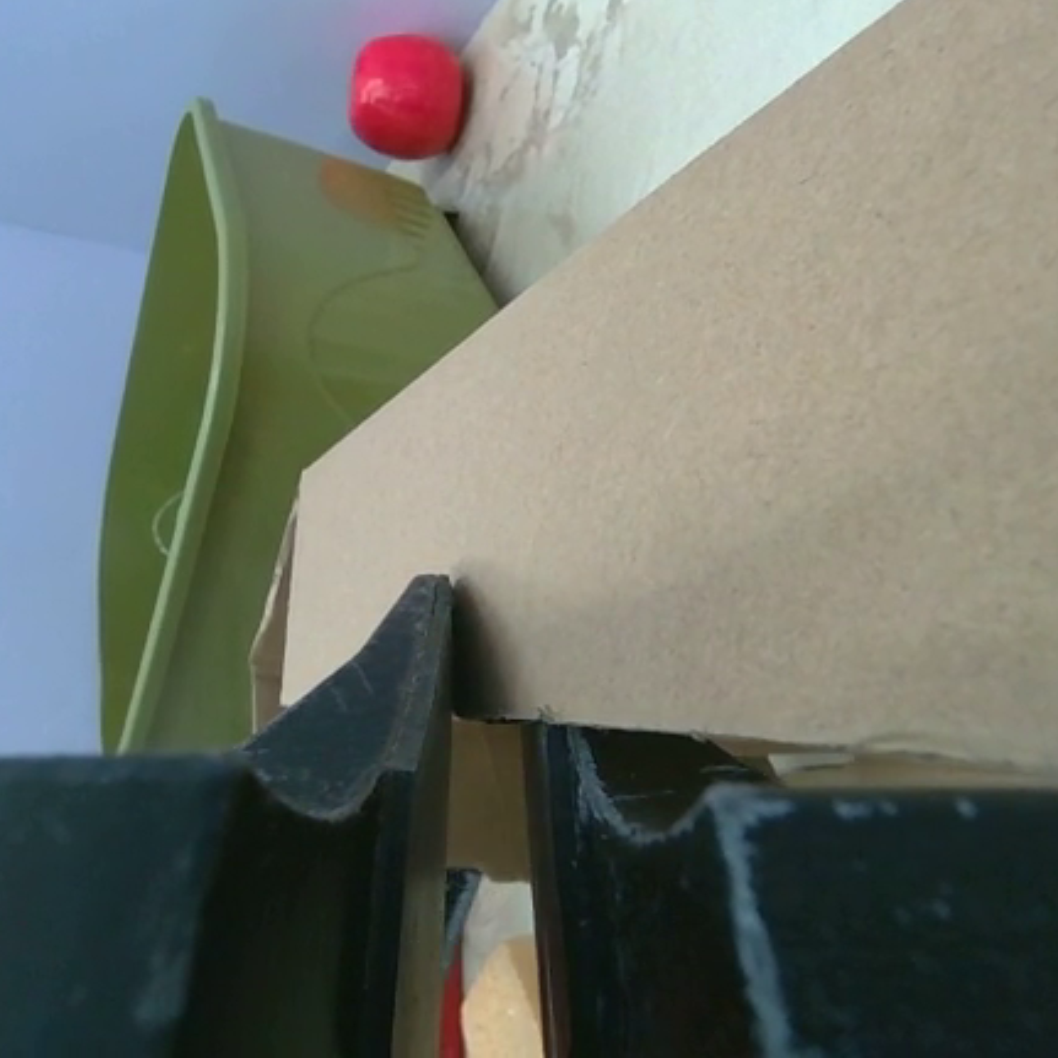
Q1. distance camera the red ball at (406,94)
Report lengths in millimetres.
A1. About 586 mm.

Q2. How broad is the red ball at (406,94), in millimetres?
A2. About 68 mm.

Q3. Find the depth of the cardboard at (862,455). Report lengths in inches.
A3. About 3 in.

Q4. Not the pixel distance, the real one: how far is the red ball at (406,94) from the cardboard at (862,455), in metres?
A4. About 0.56 m.

